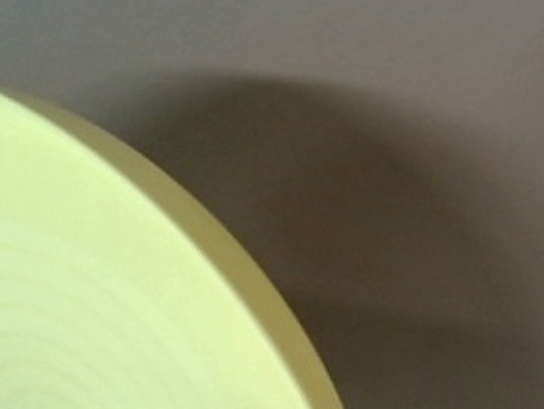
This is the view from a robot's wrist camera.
<question>From where this photo was taken, how far away is the yellow plate at 32,403, in mm? Leave out the unit.</question>
<answer>201</answer>
<question>Give me the depth of the spot at pixel 305,182. (in mm) Leave out the unit.</question>
<answer>220</answer>
<question>Length of the straight line joining the yellow plate at 32,403 and the spot at pixel 470,197, in mm? Leave out the unit.</question>
<answer>116</answer>
